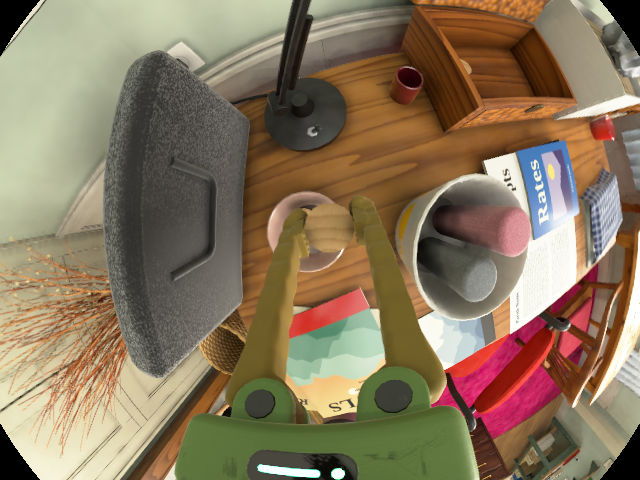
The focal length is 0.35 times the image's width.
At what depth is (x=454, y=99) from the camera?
0.811 feet

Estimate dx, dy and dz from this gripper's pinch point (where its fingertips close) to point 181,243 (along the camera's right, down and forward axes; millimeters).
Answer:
(-162, 21, 42)

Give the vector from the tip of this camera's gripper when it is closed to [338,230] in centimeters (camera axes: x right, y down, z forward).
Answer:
(0.4, 1.1, -2.4)

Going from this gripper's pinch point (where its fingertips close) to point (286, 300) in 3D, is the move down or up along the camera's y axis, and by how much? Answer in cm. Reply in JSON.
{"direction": "down", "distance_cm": 4.3}

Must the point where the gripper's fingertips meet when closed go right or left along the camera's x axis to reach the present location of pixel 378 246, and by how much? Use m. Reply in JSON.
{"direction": "right", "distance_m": 0.021}

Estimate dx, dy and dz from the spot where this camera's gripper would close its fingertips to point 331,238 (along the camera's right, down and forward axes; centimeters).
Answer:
(0.0, 1.6, -2.3)

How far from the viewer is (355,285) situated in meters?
0.383

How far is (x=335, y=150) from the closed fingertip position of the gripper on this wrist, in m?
0.225

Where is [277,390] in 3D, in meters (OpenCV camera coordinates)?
(-0.012, 0.041, 0.051)

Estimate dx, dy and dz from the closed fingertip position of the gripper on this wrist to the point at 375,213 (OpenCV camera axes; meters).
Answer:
(0.028, 0.000, -0.032)

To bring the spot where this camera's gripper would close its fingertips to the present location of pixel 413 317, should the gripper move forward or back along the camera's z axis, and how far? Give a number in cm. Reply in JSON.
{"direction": "back", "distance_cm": 10.8}

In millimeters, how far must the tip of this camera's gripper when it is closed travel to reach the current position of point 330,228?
26

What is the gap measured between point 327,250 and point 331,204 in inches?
1.23

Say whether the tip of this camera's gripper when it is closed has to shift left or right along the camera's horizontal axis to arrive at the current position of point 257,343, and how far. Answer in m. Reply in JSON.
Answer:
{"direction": "left", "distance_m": 0.030}

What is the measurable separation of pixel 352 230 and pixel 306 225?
31 mm

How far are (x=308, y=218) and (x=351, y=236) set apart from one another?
0.103 feet

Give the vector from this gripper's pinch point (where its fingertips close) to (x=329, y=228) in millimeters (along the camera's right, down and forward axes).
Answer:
(-2, 9, -24)

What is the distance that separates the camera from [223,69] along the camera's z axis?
0.320 meters

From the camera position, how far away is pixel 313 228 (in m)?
0.150

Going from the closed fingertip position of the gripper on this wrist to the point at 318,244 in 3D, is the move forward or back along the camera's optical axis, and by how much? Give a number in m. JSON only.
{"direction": "back", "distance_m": 0.021}
